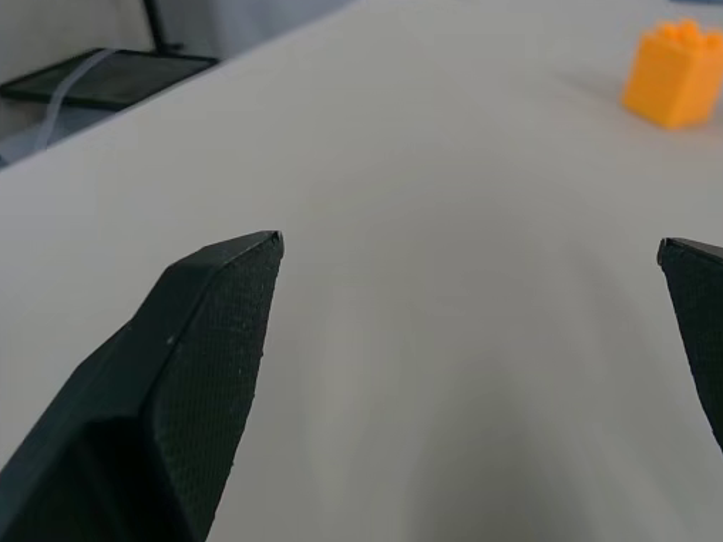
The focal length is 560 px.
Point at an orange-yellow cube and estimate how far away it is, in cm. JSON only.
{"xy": [678, 76], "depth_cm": 28.3}
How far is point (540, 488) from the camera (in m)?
0.133
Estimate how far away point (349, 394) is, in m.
0.153
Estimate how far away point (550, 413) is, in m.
0.148
